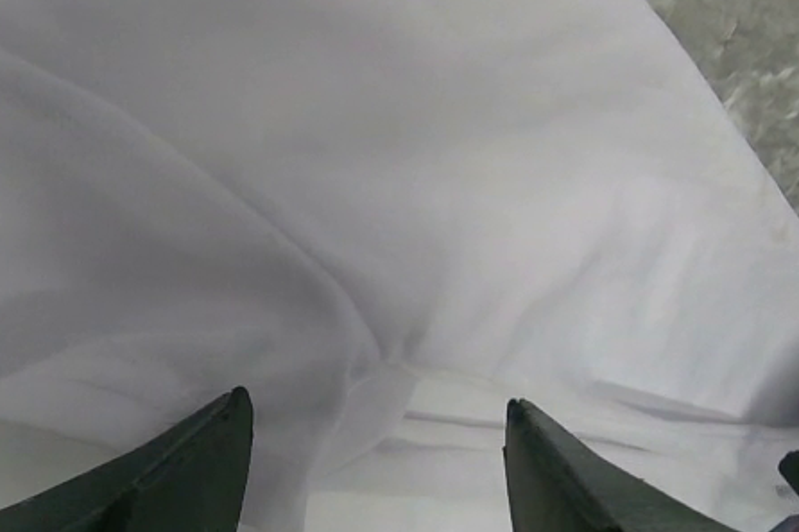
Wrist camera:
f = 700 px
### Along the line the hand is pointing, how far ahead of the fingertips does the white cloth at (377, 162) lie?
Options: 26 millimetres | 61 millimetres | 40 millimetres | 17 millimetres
61 millimetres

